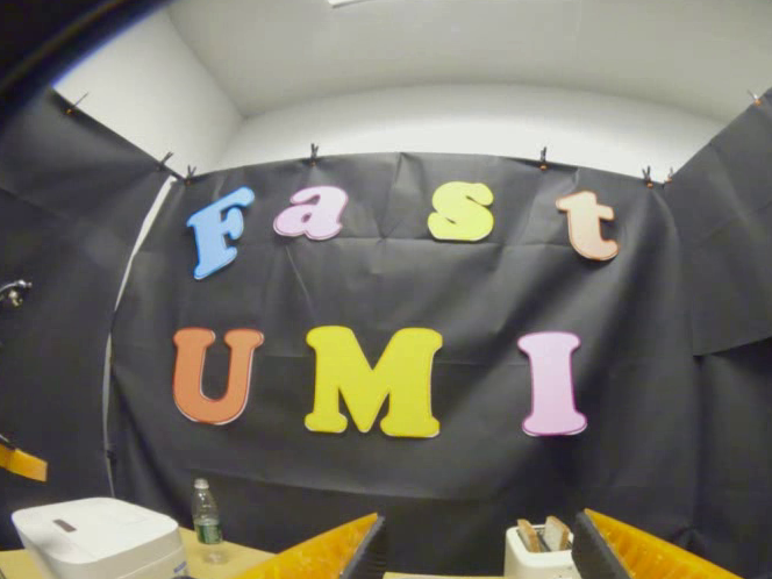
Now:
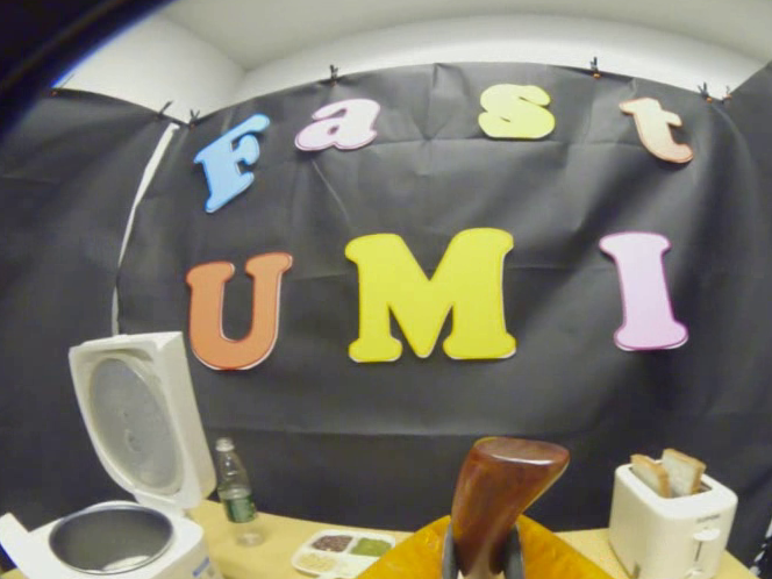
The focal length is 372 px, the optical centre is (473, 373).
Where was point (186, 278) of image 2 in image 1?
[173, 338]
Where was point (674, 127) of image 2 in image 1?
[606, 221]
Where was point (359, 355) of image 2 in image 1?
[313, 425]
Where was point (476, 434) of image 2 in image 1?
[403, 496]
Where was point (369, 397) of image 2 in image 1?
[319, 459]
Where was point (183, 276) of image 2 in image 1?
[171, 335]
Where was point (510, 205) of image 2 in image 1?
[445, 305]
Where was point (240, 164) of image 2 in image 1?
[226, 237]
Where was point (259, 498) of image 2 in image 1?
[226, 528]
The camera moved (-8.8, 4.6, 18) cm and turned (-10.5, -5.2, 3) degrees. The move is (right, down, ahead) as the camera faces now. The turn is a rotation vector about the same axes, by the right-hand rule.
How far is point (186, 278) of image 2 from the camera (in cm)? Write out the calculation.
Same point in image 1: (173, 338)
Lens distortion: too large to triangulate
Depth ≈ 74.8 cm
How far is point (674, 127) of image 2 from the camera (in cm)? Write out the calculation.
Same point in image 1: (606, 221)
Lens distortion: too large to triangulate
Depth ≈ 72.1 cm
